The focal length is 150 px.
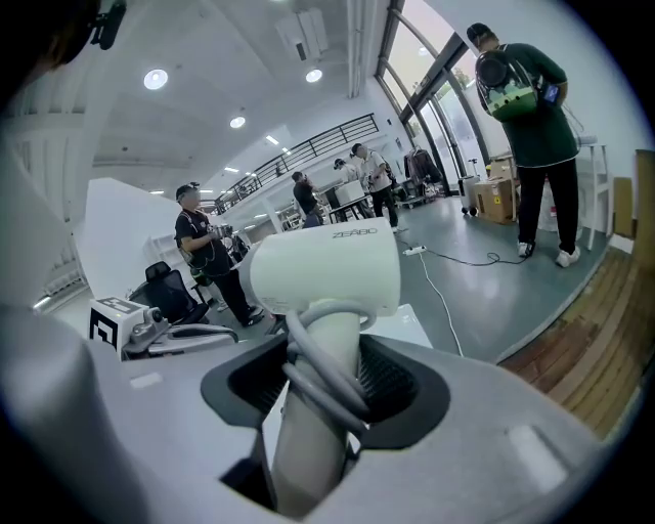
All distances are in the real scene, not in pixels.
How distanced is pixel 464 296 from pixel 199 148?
8.129 metres

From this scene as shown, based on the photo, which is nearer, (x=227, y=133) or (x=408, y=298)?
(x=408, y=298)

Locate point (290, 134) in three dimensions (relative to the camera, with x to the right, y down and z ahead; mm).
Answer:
(-1318, -4768, 4955)

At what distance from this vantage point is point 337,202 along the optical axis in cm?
323.6

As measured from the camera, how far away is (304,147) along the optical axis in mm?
5006

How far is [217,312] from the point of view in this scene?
239.4 centimetres

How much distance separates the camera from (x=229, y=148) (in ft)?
16.268

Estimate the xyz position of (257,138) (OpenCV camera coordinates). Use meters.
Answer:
(-2.663, -4.758, 4.962)

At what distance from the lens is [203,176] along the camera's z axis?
5.623 metres

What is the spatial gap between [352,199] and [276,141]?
531.6 centimetres

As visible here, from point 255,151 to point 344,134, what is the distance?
11.956ft

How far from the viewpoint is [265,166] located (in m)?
5.637

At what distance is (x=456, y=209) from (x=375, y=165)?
5.330 feet

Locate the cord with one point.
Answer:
(319,369)

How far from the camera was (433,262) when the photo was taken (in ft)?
4.047

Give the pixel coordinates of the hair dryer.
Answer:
[329,269]

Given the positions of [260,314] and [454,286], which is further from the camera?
[260,314]

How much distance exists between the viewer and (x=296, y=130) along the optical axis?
15.956 ft

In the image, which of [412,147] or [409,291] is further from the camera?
[412,147]
